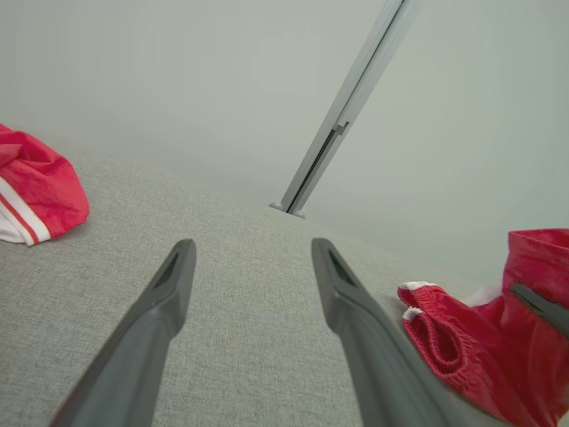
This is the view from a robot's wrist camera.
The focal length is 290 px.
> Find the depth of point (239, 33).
0.600 m
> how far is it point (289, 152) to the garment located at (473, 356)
0.570 m
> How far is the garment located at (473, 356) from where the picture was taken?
0.271 m
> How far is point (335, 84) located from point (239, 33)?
0.235 m
